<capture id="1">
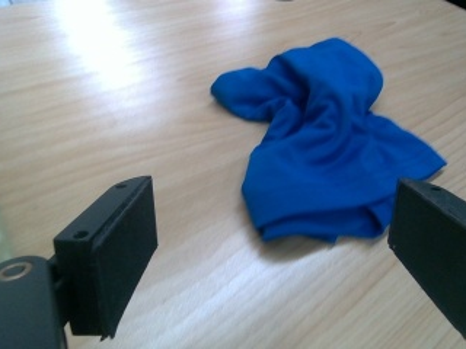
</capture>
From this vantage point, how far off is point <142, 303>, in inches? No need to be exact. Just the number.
7
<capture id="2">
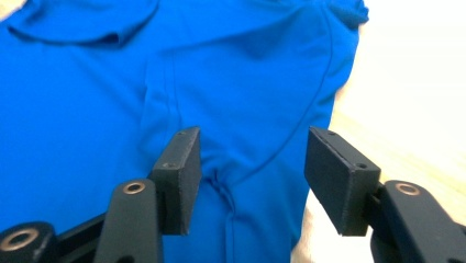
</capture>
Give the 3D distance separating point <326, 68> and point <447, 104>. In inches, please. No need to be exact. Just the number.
3
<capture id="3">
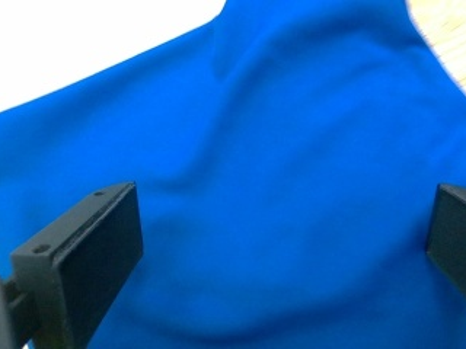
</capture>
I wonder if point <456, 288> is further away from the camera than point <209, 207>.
nope
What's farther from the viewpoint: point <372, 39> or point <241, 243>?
point <372, 39>
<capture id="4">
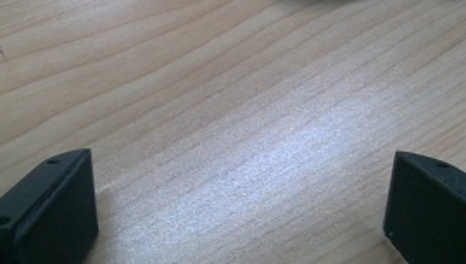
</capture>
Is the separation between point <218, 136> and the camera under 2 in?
nope
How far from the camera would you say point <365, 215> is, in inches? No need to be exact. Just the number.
4
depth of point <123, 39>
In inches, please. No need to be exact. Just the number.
5
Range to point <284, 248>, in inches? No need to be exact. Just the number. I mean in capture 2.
4
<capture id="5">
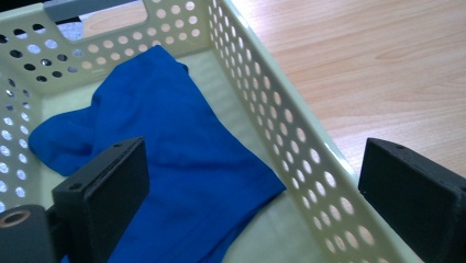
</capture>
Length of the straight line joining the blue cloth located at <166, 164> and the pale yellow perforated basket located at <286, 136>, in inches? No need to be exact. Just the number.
4
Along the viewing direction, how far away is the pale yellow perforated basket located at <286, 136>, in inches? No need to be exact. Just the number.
6
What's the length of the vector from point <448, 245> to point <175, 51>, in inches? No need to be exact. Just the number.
11
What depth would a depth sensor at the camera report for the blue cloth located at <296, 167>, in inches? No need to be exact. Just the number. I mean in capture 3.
4
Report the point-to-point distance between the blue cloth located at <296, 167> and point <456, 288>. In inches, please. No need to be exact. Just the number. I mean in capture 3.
2
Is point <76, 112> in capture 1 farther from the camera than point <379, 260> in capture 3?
yep
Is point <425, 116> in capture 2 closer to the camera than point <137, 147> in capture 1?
yep
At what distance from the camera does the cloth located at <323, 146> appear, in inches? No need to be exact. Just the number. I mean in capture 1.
8
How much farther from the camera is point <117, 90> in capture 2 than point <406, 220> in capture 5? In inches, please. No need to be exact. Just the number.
4
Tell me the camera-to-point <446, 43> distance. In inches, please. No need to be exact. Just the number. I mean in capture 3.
5
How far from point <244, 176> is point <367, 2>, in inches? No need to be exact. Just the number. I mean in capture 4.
4
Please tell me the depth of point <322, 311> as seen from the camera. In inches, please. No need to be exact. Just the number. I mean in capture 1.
7
